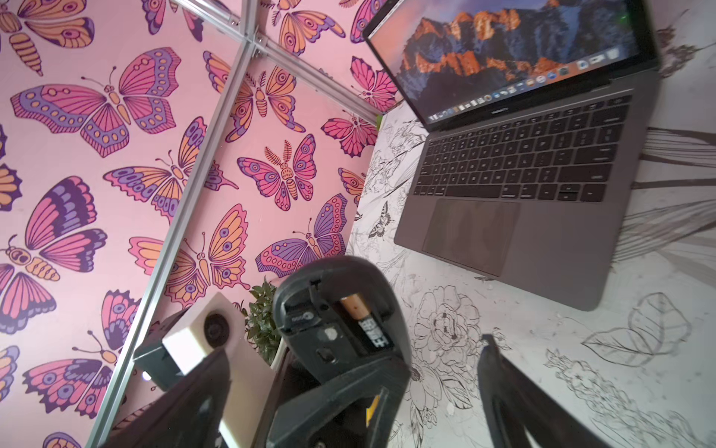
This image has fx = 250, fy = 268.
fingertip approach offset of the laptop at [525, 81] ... 0.280 m
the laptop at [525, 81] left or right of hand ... right
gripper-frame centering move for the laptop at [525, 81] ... right: 0.208 m / up: 0.092 m
